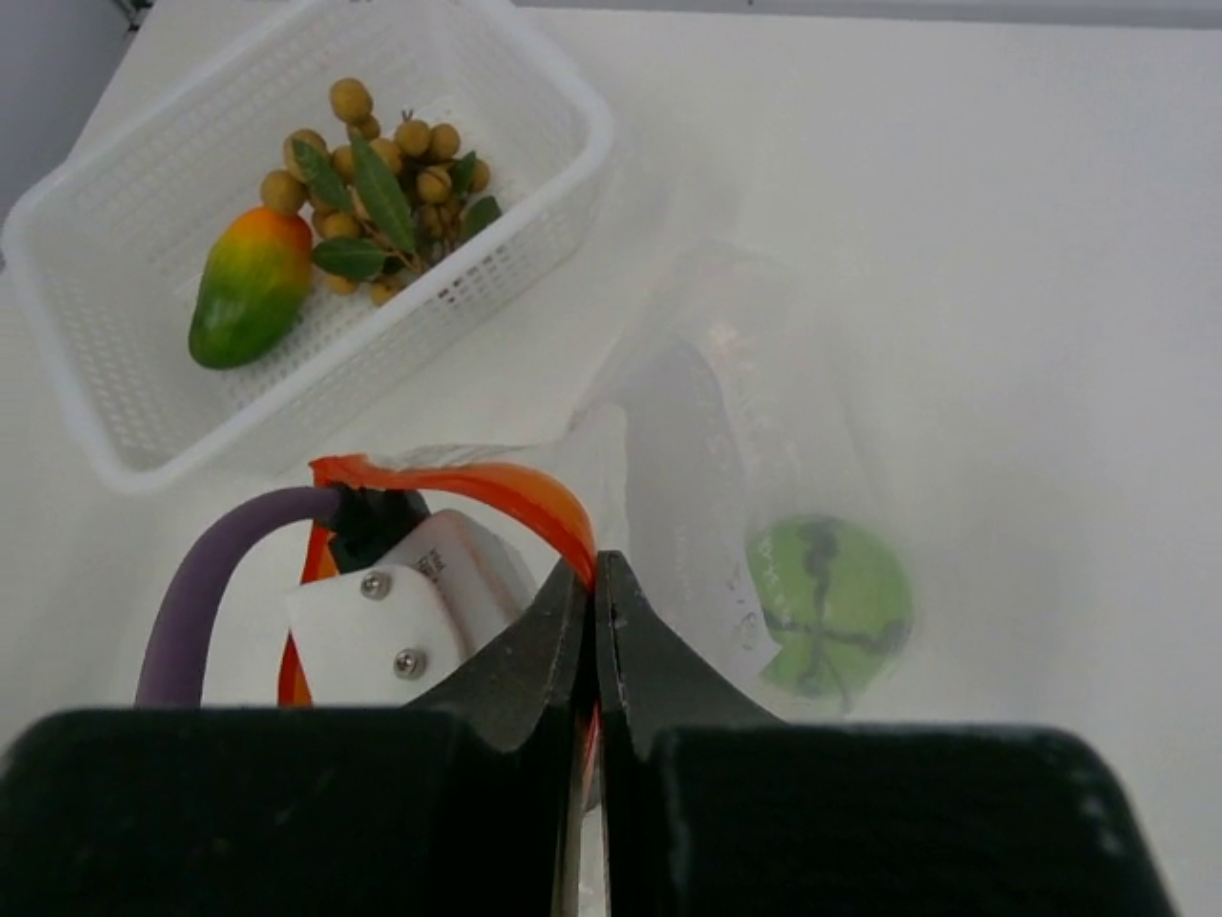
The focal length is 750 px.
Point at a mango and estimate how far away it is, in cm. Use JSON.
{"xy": [249, 285], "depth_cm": 48.3}
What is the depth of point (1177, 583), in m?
0.372
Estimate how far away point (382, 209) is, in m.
0.441
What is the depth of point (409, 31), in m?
0.532
